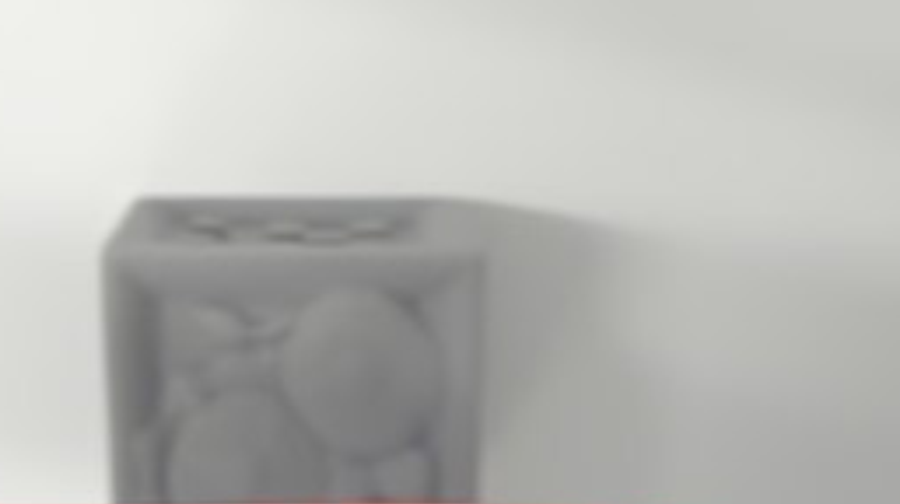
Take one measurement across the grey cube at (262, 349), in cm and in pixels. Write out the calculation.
Actual size ~ 5.1 cm
Edges: (110, 349), (478, 349)
Apparent size = 478 - 110 = 368 px
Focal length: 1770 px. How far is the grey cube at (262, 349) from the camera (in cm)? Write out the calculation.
Distance from the camera = focal length * actual size / apparent size = 1770 * 5.1 / 368 = 24.5 cm
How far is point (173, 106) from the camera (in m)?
0.29
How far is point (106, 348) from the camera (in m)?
0.25
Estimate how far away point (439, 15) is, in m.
0.28
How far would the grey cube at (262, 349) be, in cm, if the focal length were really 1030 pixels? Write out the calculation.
Distance from the camera = focal length * actual size / apparent size = 1030 * 5.1 / 368 = 14.3 cm
